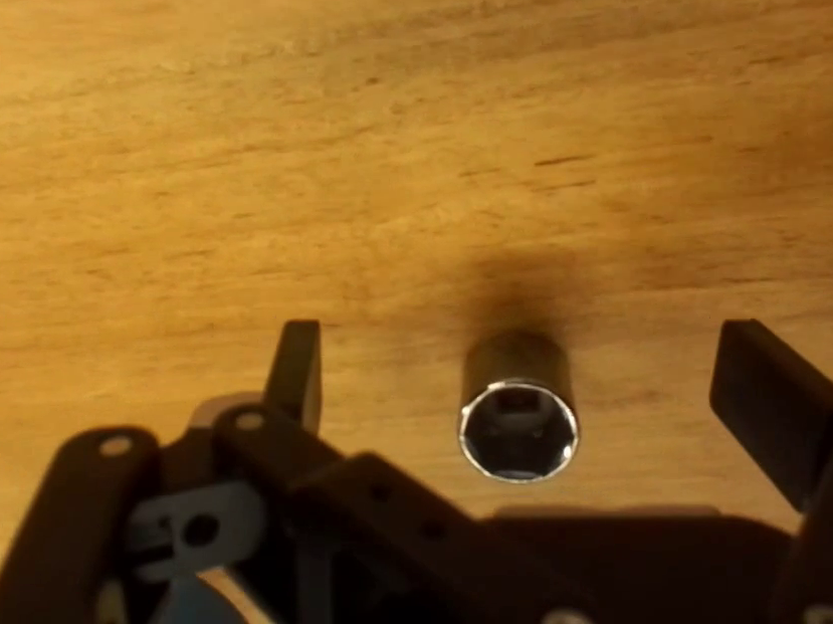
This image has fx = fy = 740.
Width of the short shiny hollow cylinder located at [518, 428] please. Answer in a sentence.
It measures about 24 mm.
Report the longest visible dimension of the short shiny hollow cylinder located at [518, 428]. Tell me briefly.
Estimated 37 mm.
